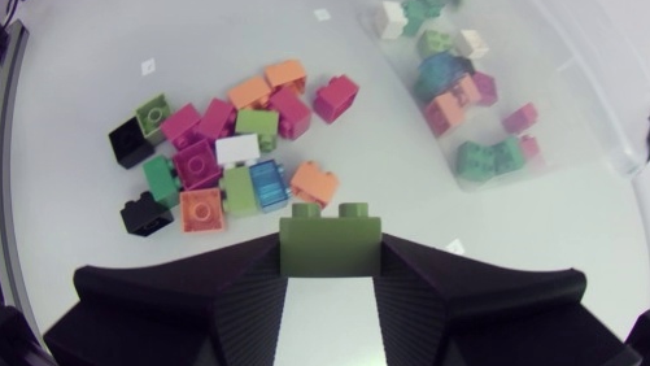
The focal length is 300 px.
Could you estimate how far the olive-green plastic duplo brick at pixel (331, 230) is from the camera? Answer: Around 9.4 centimeters.
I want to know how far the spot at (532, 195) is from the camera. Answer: Around 27.5 centimeters.
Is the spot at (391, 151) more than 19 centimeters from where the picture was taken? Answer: Yes.
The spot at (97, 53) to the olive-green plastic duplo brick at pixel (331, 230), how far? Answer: Around 34.2 centimeters.
